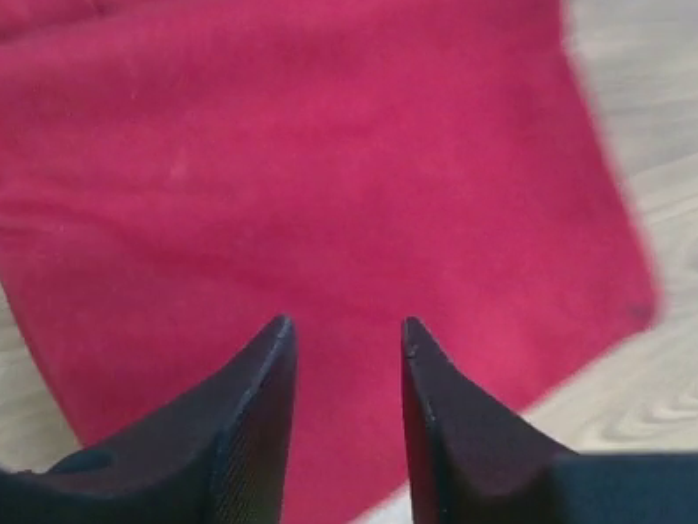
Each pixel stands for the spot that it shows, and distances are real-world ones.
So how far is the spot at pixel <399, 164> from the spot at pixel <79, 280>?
~13.1 cm

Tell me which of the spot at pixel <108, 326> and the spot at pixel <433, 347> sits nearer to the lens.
the spot at pixel <433, 347>

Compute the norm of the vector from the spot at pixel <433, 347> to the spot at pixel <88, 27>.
~16.2 cm

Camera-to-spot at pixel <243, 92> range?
~24.9 cm

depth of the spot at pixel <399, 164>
~28.2 cm

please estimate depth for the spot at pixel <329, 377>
~25.6 cm

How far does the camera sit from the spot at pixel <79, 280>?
~21.9 cm

